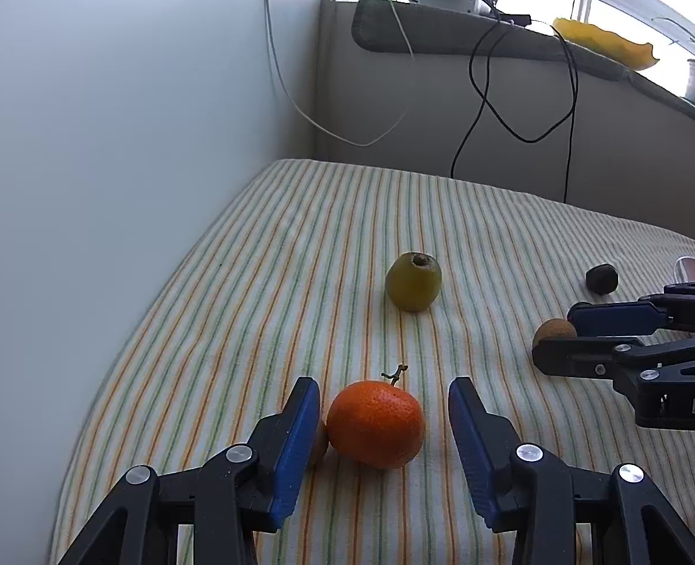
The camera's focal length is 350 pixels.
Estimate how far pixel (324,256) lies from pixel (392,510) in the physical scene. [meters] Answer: Approx. 0.163 meters
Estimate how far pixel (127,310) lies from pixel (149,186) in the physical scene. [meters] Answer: Approx. 0.071 meters
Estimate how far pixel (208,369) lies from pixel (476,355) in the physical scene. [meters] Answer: Approx. 0.140 meters
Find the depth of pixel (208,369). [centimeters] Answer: Approx. 16.3 centimeters
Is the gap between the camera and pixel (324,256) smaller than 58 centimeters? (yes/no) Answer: Yes
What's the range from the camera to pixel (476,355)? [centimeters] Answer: Approx. 17.8 centimeters
